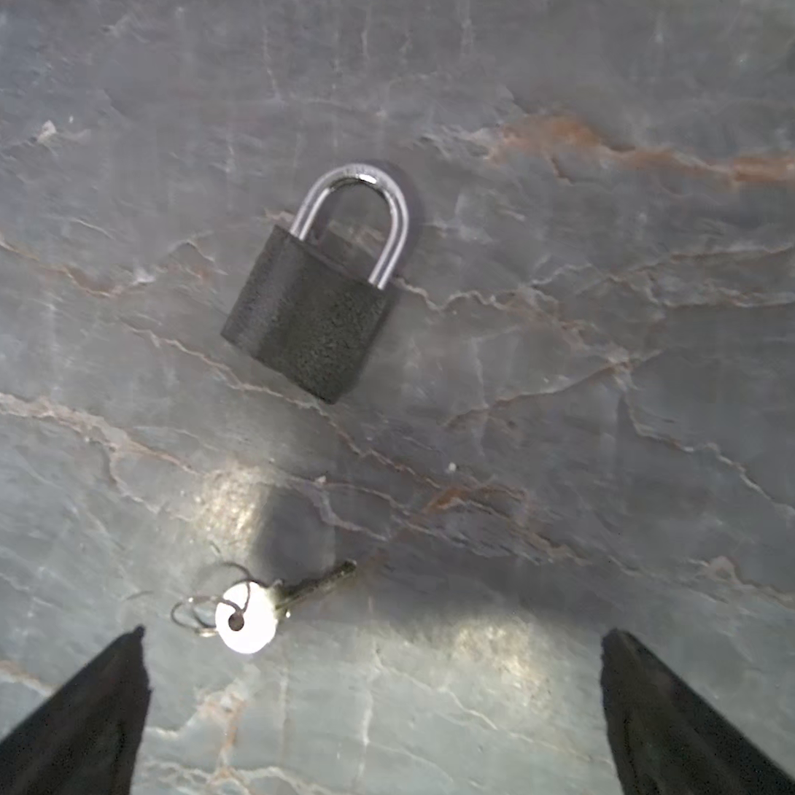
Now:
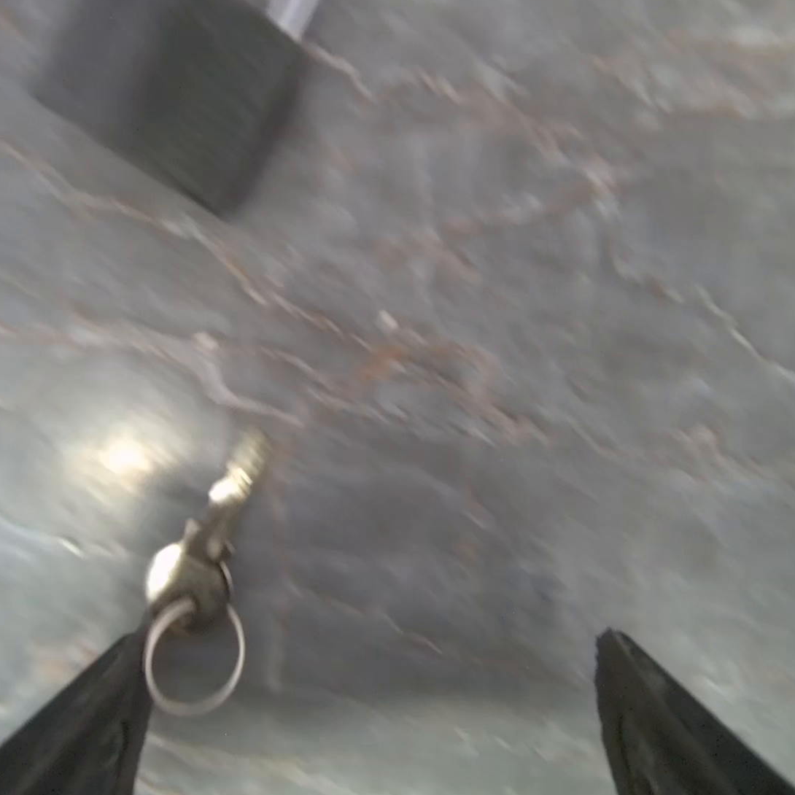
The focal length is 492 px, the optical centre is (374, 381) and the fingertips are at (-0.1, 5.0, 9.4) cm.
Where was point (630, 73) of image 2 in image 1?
[639, 281]
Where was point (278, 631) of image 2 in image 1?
[369, 697]
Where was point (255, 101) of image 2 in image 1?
[359, 333]
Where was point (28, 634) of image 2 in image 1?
[196, 682]
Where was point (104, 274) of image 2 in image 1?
[255, 434]
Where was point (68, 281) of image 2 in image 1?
[232, 439]
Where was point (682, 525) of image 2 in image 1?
[706, 639]
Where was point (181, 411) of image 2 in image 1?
[302, 529]
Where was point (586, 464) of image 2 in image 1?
[615, 583]
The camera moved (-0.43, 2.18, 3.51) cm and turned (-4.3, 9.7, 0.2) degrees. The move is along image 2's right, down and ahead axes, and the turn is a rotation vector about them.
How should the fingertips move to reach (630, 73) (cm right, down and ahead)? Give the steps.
Match in image 1: (639, 281)
Lens distortion: small
Corrected for the turn = (639, 281) rotated by (4.3, -9.7, -0.2) degrees = (543, 250)
Disparity in y = 250 − 73 = 177 px
Pixels from centre = 250 − 381 = -131 px
Depth = (focal length × move down − pixels from centre × move ahead) ÷ disparity = (492 × 2.18 − (-131) × 3.51) ÷ 177 = (1072.56 − (-459.81)) ÷ 177 = 1532.37 ÷ 177 = 8.7 cm
Right of the camera ≈ 4.5 cm
Down from the camera ≈ -5.1 cm
Offset = (right, down, depth) − fingertips = (4.5, -5.1, 8.7) − (-0.1, 5.0, 9.4) = (4.6, -10.1, -0.7) cm
Between the fingers? no
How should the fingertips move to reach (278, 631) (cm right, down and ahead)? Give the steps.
Match in image 1: (369, 697)
Lens distortion: small, but non-square pixels can throw off triangulation
Depth ≈ 9.9 cm
Right of the camera ≈ -1.9 cm
Down from the camera ≈ 4.7 cm
Offset = (right, down, depth) − fingertips = (-1.9, 4.7, 9.9) − (-0.1, 5.0, 9.4) = (-1.8, -0.3, 0.5) cm
Between the fingers? maybe
